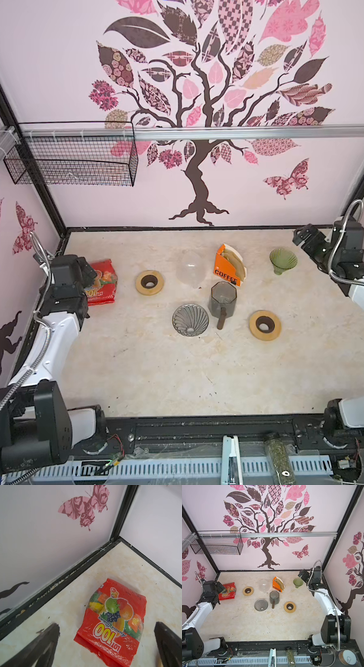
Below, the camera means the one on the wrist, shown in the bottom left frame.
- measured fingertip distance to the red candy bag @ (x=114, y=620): 162 mm
